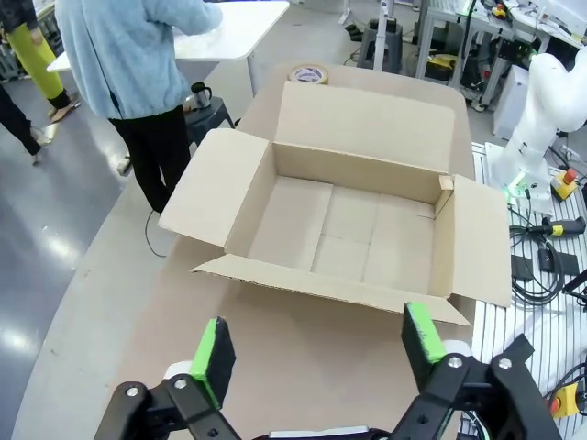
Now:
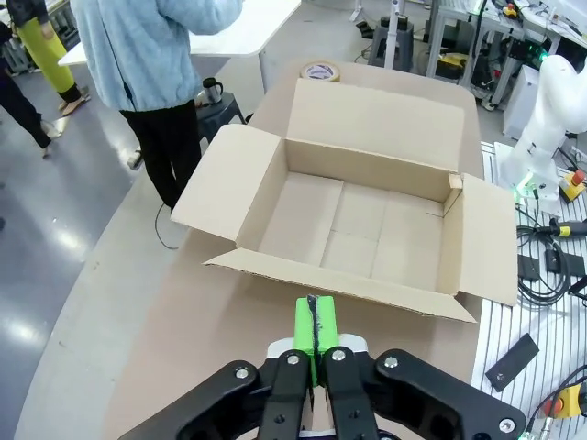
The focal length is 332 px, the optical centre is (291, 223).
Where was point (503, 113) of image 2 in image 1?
[494, 113]
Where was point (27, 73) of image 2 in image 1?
[17, 80]
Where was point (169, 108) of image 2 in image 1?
[156, 115]
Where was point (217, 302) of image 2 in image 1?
[207, 308]
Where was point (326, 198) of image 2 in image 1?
[317, 202]
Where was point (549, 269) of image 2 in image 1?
[543, 269]
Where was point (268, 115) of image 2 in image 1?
[256, 118]
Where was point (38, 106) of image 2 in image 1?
[28, 113]
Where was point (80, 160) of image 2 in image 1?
[70, 167]
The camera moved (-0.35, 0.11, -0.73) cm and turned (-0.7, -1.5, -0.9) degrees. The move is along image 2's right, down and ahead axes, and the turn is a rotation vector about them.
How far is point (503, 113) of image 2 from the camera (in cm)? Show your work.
Match in image 1: (494, 113)
Lens distortion: too large to triangulate
Depth by eye ≈ 201.2 cm
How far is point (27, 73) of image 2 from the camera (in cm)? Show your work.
Match in image 1: (17, 80)
Lens distortion: too large to triangulate
Depth by eye ≈ 320.2 cm
